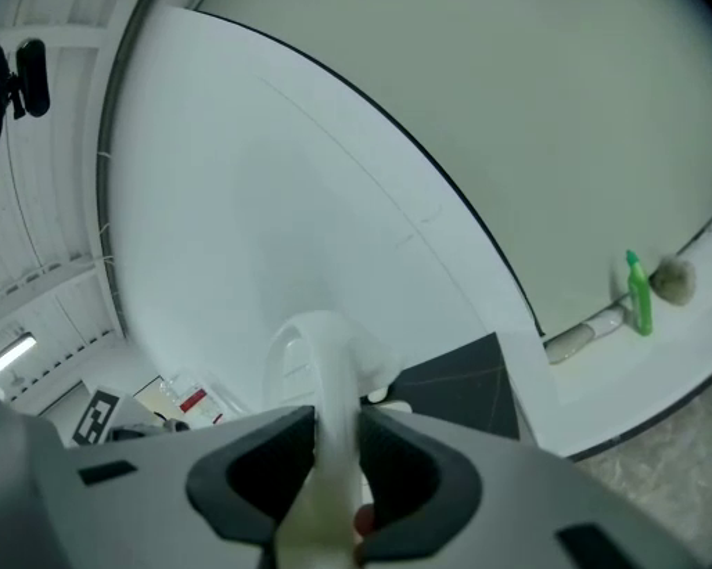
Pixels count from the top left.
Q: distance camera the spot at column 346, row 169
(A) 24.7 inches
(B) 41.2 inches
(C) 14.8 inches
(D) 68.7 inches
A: (C) 14.8 inches
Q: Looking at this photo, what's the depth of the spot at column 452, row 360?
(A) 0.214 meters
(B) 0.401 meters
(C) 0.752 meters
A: (B) 0.401 meters
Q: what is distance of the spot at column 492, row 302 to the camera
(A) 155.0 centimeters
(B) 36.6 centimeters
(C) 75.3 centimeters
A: (B) 36.6 centimeters
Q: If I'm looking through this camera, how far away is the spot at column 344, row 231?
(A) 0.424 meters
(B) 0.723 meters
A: (A) 0.424 meters
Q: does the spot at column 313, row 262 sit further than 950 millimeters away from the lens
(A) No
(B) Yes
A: (A) No
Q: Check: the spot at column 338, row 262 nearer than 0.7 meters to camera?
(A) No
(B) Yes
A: (B) Yes
